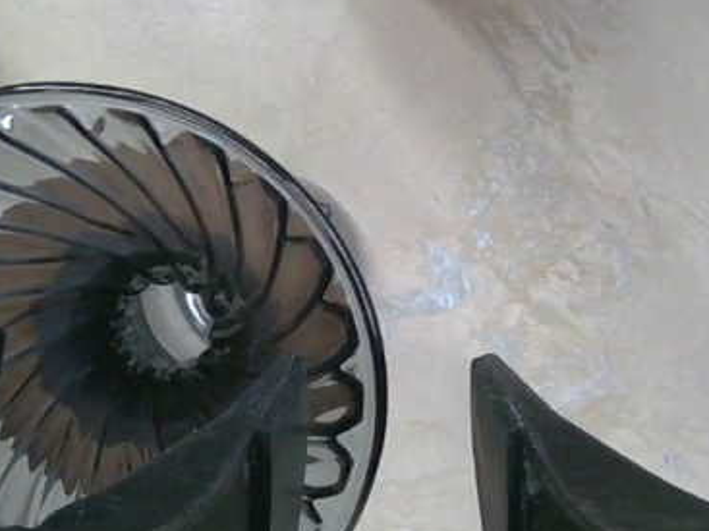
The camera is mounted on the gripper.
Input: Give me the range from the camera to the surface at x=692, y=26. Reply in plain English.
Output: Measured from the camera, the surface at x=692, y=26 is 32.6 cm away.
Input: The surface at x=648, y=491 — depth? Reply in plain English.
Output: Seen from the camera, the surface at x=648, y=491 lies at a depth of 7.9 cm.
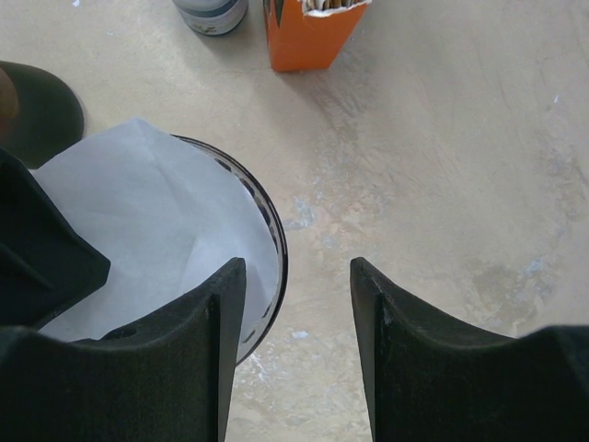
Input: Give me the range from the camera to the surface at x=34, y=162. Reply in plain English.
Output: Measured from the camera, the surface at x=34, y=162 is 32.0 cm away.
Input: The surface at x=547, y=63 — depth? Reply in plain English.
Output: Seen from the camera, the surface at x=547, y=63 lies at a depth of 35.7 cm.
